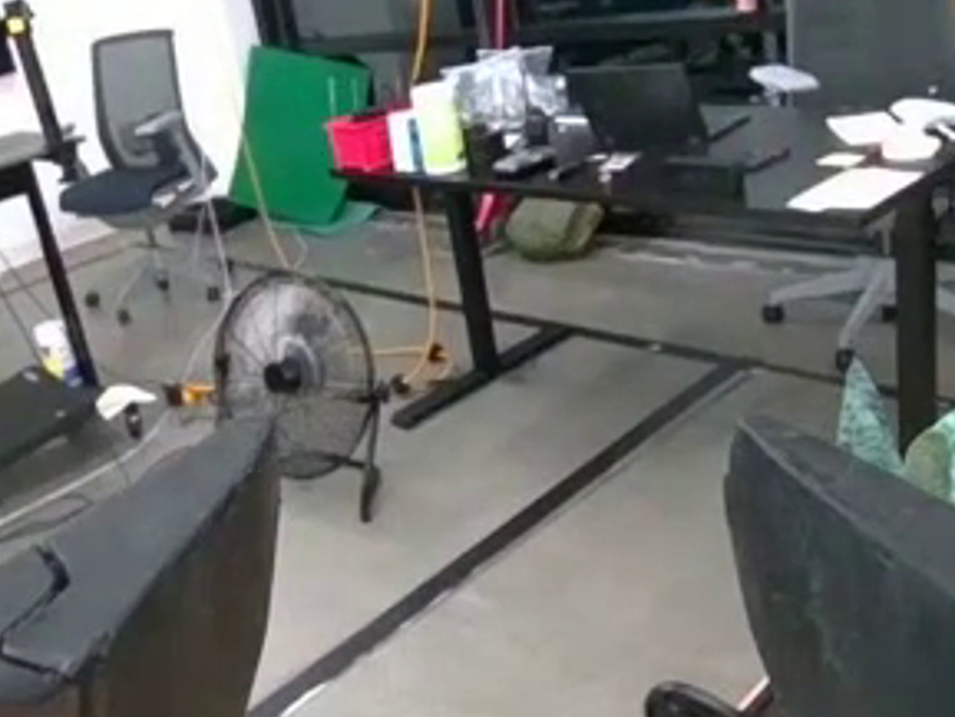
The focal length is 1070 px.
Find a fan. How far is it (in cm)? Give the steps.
Pixel: (292, 345)
Opposite edges: (292, 478), (307, 277)
Size in pixels = √((307 - 292)² + (478 - 277)²) = 202 px
Actual size ≈ 57.5 cm
Distance = focal length · actual size / size in pixels = 1070 · 57.5 / 202 = 304.6 cm
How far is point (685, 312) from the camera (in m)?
3.87
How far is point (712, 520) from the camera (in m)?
2.56
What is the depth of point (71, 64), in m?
5.32
